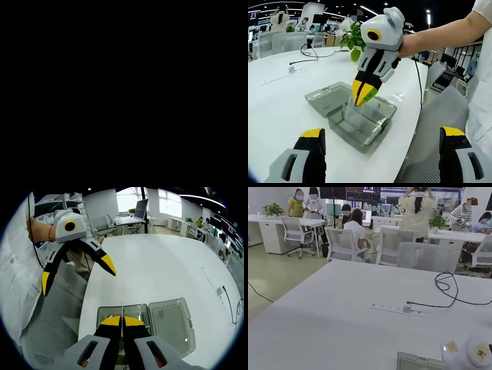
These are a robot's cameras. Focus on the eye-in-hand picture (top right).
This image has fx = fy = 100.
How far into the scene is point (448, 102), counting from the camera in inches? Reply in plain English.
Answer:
Somewhere near 9.9 inches.
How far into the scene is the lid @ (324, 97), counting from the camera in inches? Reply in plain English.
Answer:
Somewhere near 11.6 inches.
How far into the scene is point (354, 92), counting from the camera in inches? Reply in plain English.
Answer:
Somewhere near 7.9 inches.
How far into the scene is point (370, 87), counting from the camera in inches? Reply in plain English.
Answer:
Somewhere near 7.3 inches.
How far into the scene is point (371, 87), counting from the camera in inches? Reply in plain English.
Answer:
Somewhere near 7.3 inches.
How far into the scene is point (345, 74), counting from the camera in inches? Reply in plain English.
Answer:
Somewhere near 20.7 inches.
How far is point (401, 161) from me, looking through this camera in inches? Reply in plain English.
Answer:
Maybe 7.3 inches.
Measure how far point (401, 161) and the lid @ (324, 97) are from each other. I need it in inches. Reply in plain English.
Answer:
I get 10.9 inches.
